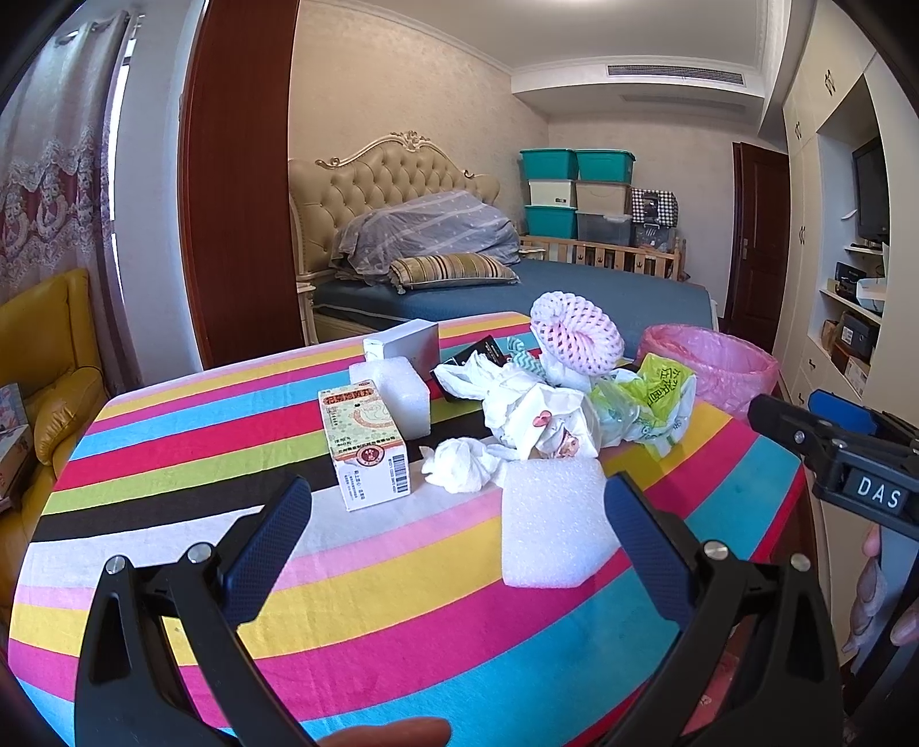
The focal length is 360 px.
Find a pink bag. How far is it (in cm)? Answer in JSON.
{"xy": [751, 377], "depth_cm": 35.9}
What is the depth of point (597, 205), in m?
2.987
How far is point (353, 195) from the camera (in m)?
1.932
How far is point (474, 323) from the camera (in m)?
0.636
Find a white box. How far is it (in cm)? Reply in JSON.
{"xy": [368, 450], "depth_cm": 22.7}
